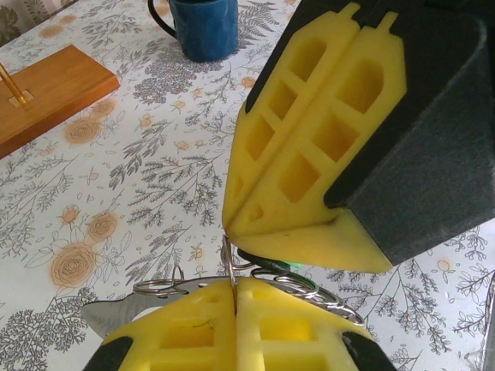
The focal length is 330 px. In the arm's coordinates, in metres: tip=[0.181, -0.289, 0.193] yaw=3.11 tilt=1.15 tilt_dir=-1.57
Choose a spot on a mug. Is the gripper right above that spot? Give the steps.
Mug: at (204, 13)
Going straight down, the gripper lands: below the image
Offset right in the image ≈ -0.040 m
Offset up in the image ≈ 0.371 m
Image right, in the arm's axes = (cos(yaw), sin(yaw)) = (cos(3.11), sin(3.11)) = (-1.000, 0.032)
Image up, in the arm's axes = (-sin(yaw), cos(yaw)) = (-0.032, -1.000)
Move = offset right · image right + offset up · image up = -0.040 · (-1.000, 0.032) + 0.371 · (-0.032, -1.000) = (0.028, -0.372) m
New position = tip + move = (0.181, -0.289) + (0.028, -0.372) = (0.209, -0.661) m
Distance to move = √(0.028² + (-0.372)²) = 0.373 m
Lined up (within 0.02 m)? 0.373 ≥ 0.02, so no
